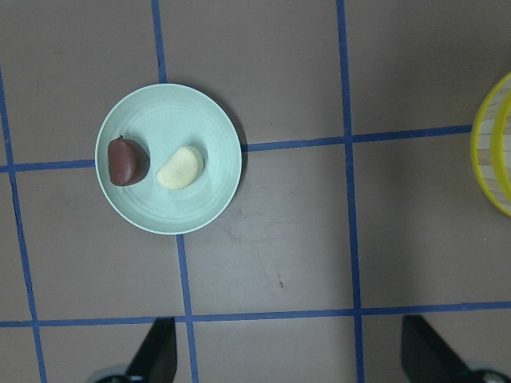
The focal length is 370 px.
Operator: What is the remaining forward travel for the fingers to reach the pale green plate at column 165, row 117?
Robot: 14.2 in
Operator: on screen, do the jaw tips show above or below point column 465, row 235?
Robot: Below
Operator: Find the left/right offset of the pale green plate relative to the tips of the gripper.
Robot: 5.5 in to the left
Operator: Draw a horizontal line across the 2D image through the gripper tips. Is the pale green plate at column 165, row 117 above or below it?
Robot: Above
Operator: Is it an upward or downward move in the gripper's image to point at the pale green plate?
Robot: Up
